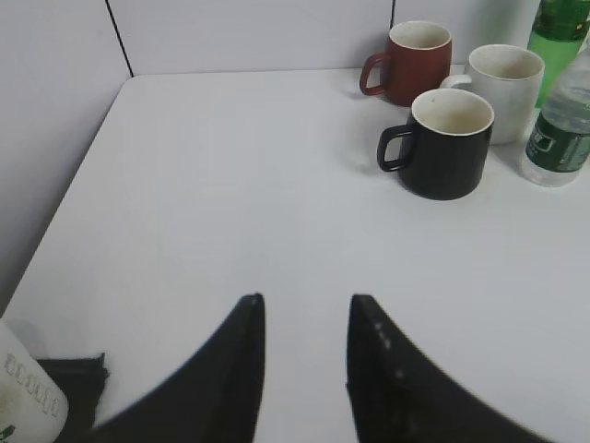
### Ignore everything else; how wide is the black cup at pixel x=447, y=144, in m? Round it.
That'd be about 0.10 m.

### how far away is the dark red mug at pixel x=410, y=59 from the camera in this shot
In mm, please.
564 mm from the camera.

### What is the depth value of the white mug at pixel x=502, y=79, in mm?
About 497 mm from the camera.

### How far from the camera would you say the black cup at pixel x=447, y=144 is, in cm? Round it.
I'd say 44 cm.

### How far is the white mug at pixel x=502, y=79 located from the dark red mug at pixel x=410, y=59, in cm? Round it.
Best guess: 12 cm.

